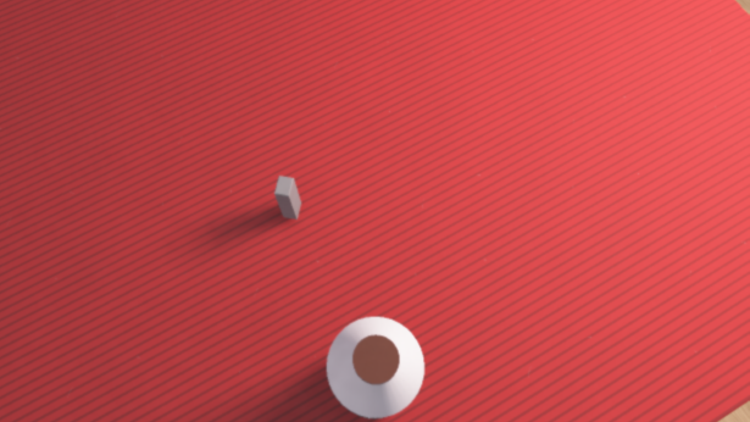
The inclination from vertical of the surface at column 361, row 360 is 90°.
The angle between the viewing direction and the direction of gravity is 19°.
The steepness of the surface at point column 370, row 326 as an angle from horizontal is 58°.
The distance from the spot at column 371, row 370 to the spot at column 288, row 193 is 8.0 inches.
